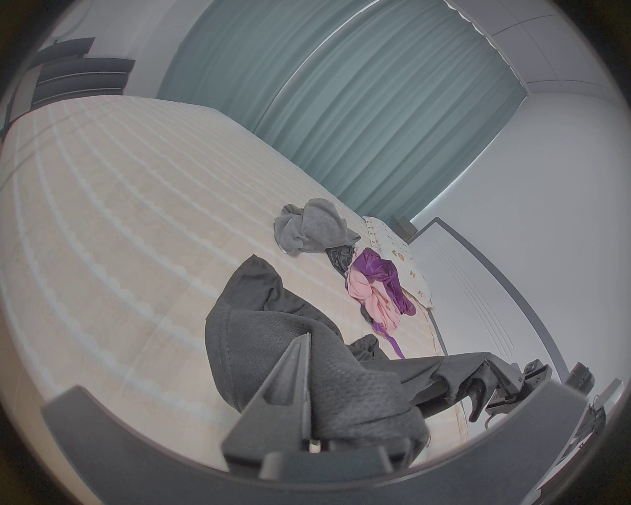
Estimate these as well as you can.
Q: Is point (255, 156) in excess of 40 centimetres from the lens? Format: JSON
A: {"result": true}
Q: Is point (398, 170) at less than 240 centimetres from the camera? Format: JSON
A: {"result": true}
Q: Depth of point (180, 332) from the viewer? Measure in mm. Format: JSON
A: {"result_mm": 165}
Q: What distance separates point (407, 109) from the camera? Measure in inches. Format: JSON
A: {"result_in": 41.4}
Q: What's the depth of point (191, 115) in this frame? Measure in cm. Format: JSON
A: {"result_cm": 61.4}
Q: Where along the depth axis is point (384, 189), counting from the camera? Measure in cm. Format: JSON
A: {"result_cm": 147.5}
